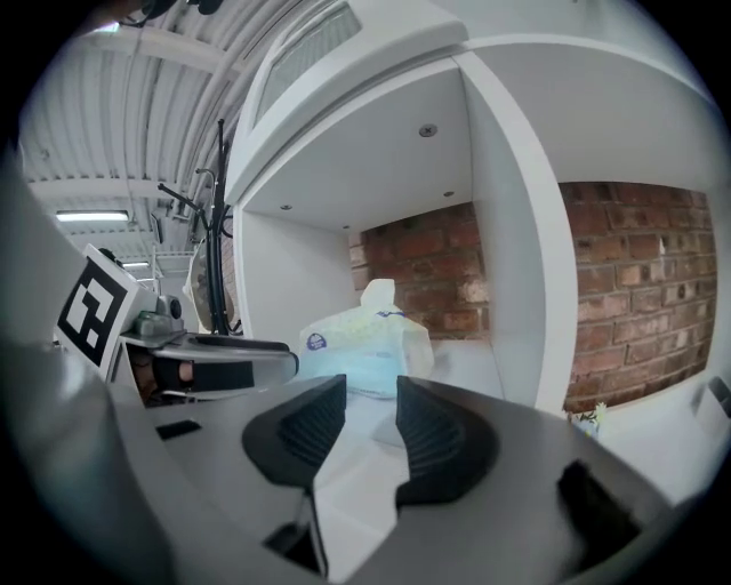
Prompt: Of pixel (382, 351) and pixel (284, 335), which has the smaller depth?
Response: When pixel (382, 351) and pixel (284, 335) are compared by distance to the camera, the closer is pixel (382, 351).

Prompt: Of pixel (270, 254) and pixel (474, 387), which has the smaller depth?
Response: When pixel (270, 254) and pixel (474, 387) are compared by distance to the camera, the closer is pixel (474, 387).

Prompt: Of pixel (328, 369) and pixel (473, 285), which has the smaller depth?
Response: When pixel (328, 369) and pixel (473, 285) are compared by distance to the camera, the closer is pixel (328, 369).

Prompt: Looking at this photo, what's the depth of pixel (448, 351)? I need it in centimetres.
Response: The camera sees pixel (448, 351) at a depth of 24.1 centimetres.

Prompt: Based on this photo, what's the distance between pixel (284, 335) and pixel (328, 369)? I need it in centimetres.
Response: The vector from pixel (284, 335) to pixel (328, 369) has a length of 9.6 centimetres.

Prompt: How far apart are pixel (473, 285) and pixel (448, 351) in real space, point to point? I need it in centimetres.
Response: The vector from pixel (473, 285) to pixel (448, 351) has a length of 16.1 centimetres.

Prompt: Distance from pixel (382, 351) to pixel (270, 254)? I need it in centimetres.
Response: The distance separating pixel (270, 254) and pixel (382, 351) is roughly 19.2 centimetres.

